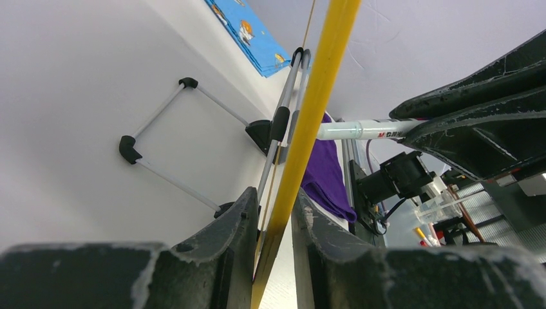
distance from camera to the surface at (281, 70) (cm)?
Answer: 64.1 cm
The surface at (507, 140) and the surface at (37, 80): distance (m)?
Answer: 0.315 m
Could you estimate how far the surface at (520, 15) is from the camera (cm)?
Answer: 64.5 cm
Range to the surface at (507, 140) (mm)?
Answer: 156 mm
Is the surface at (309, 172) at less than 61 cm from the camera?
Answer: yes
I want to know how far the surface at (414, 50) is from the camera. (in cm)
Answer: 71.9 cm
